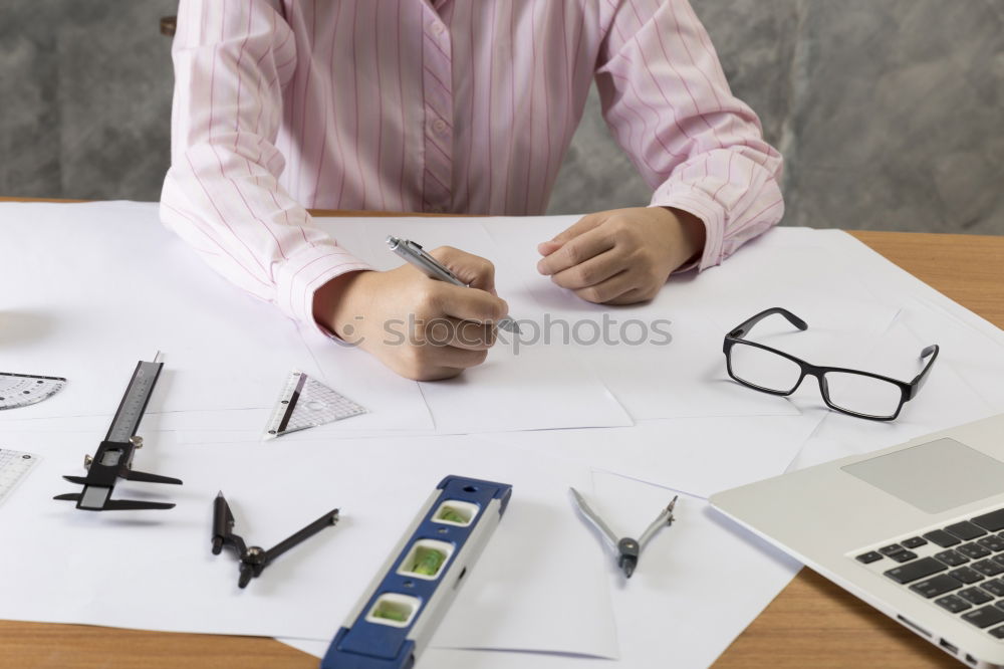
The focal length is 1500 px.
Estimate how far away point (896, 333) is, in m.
1.171
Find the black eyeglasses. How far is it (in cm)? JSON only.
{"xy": [829, 378], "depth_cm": 108.6}
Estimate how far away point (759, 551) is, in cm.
87.6
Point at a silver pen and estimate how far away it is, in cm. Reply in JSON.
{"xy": [437, 271], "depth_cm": 107.2}
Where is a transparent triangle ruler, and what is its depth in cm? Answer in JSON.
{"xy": [308, 406], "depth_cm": 99.5}
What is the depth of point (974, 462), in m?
0.956
